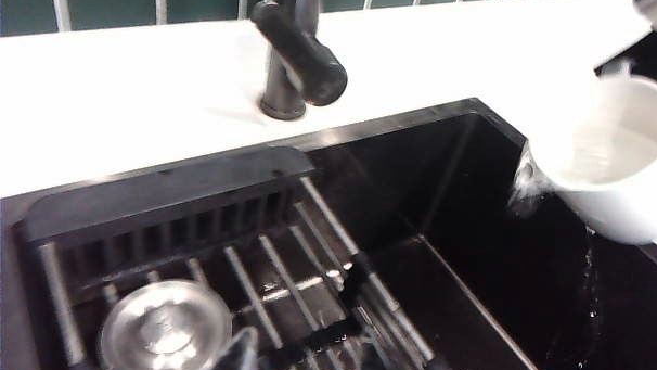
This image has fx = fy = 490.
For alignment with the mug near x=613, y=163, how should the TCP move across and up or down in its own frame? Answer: 17.8 cm right, 8.7 cm down
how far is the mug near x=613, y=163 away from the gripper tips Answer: 29.7 cm
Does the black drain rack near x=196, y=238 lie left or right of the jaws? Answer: Left
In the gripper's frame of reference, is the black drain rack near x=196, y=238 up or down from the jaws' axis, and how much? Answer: 17.7 cm down
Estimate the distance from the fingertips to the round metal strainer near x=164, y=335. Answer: 29.0 cm
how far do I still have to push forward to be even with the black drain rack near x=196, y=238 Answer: 25.2 cm
